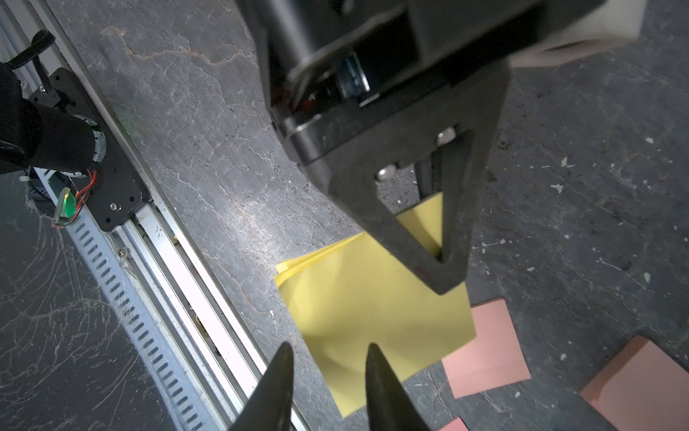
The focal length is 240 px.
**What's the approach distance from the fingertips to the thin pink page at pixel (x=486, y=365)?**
around 9.6 cm

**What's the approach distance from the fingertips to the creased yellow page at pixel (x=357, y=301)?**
around 1.4 cm

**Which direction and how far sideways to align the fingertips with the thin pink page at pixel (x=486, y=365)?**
right by 15.7 cm

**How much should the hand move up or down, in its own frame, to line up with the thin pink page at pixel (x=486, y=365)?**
down by 15.0 cm

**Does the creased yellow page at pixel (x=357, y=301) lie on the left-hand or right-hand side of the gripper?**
right

